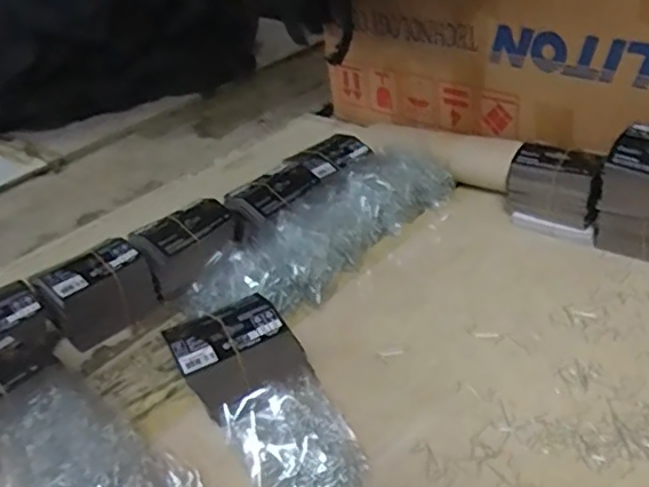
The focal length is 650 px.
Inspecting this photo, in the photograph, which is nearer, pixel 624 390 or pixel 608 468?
pixel 608 468

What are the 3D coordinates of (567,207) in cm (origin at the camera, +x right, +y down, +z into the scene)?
(28.0, -4.2, 73.7)

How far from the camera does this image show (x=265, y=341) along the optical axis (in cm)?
57.2

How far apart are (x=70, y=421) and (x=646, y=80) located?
697mm

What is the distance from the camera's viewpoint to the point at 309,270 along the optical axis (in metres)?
0.699

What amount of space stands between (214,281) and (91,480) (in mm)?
246

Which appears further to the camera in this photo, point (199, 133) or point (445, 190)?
point (199, 133)

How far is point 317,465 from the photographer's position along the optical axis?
514 millimetres

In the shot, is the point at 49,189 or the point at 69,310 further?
the point at 49,189

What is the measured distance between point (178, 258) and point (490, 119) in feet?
1.525

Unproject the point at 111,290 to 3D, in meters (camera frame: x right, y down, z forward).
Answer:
(-0.219, 0.049, 0.681)

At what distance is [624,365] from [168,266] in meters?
0.474

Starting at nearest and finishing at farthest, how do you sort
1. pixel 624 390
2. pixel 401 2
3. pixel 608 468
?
pixel 608 468 < pixel 624 390 < pixel 401 2

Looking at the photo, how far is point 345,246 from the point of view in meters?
0.729

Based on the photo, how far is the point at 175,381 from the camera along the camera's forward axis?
0.632 meters

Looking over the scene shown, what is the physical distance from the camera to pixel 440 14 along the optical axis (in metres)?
0.851

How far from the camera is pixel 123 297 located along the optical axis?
693 millimetres

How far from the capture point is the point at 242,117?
1.187 metres

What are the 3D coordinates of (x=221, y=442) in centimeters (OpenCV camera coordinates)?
(-8.7, 16.9, 55.7)

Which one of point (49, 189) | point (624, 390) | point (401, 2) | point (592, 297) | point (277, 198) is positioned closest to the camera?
point (624, 390)

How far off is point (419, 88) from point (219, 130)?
0.378 m

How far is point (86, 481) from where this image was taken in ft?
1.653

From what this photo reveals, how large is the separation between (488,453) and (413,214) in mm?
362
